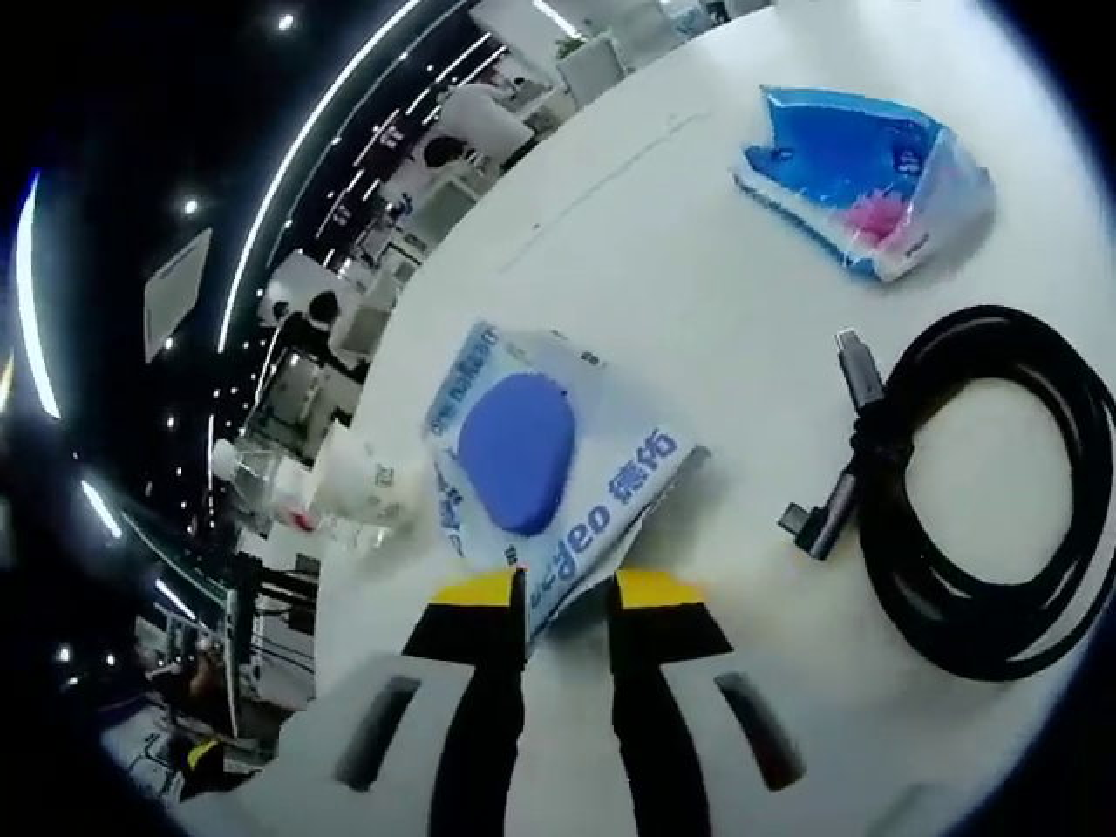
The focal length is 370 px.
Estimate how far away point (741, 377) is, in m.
0.129
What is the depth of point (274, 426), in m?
4.593
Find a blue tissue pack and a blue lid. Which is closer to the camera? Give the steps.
Blue tissue pack: pixel (555, 454), depth ≈ 16.9 cm
Blue lid: pixel (517, 431), depth ≈ 19.7 cm
Depths: 16.9 < 19.7
Closer to the camera: blue tissue pack
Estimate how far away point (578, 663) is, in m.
0.120
